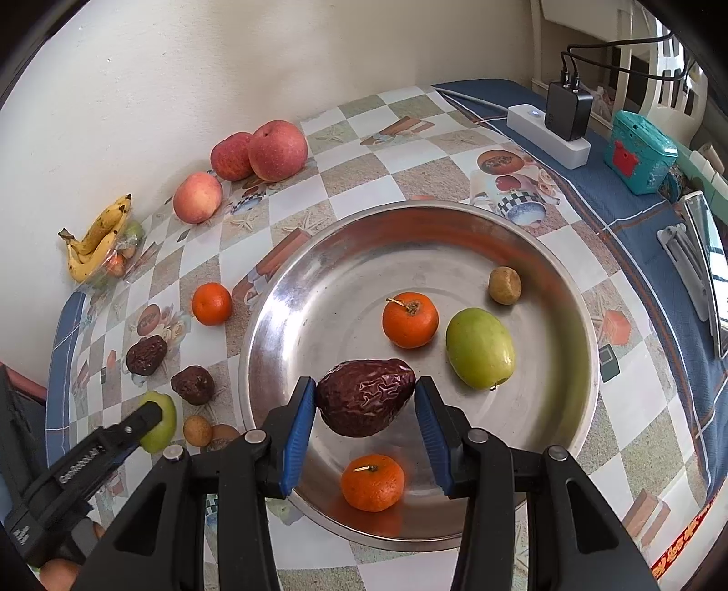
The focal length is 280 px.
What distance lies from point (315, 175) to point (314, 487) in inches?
11.95

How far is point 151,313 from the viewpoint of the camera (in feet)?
0.910

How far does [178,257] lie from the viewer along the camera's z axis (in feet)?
0.988

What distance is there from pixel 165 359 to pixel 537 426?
338 mm

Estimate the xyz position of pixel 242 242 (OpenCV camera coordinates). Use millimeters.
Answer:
(-127, -73, 270)

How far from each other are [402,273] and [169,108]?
45.8 cm

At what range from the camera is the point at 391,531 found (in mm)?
118

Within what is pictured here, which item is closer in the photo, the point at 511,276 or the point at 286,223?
the point at 511,276

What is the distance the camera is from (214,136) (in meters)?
0.356

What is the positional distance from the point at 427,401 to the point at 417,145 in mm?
283

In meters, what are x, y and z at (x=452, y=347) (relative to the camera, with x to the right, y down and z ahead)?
(0.052, 0.020, 0.156)

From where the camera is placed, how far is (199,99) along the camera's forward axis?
289 mm

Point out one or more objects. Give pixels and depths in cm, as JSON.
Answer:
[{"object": "green fruit", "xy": [479, 348], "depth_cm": 14.2}, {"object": "power strip", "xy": [548, 136], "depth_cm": 22.1}, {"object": "steel tray", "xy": [318, 282], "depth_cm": 21.5}, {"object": "small brown fruit", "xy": [505, 284], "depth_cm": 16.8}, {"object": "dark wrinkled date", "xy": [364, 395], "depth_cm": 10.7}]

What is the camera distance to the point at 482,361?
0.141m

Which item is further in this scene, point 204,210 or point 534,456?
point 204,210

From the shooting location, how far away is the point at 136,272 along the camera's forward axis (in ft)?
1.090

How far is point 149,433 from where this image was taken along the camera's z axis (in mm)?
156
